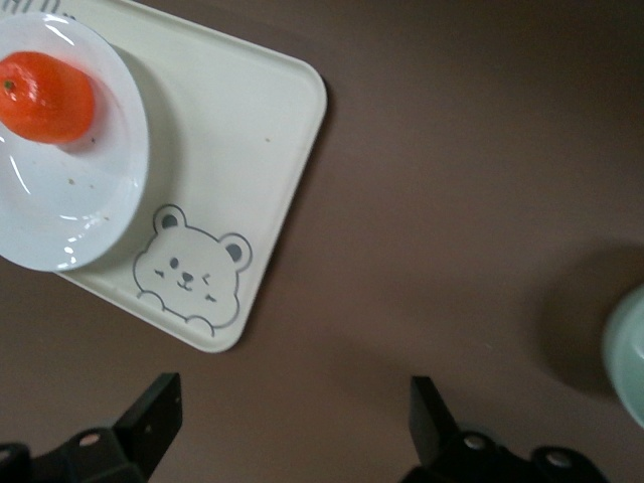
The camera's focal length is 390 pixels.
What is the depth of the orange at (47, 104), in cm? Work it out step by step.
True size: about 7.0 cm
Opposite edges: (47, 54), (47, 142)
Apparent size = 142 - 54 = 88 px
Depth = focal length * true size / apparent size = 390 * 7.0 / 88 = 31.0 cm
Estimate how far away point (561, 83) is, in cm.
28.2
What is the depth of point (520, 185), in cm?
29.4
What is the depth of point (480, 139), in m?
0.297
